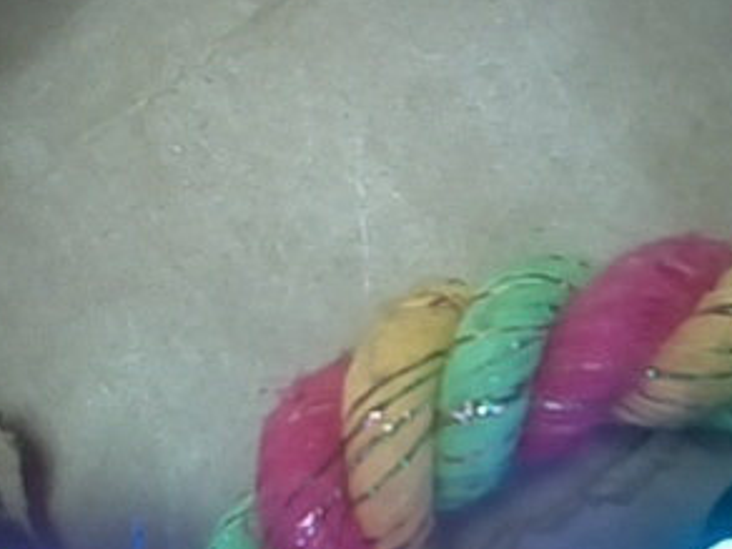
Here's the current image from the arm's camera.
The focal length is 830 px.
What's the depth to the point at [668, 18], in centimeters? 8.6 cm
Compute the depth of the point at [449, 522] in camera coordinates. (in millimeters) 81 mm
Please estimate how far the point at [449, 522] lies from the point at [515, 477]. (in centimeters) 0.8 cm
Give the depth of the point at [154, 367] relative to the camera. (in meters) 0.084 m
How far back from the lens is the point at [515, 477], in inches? 3.2 in
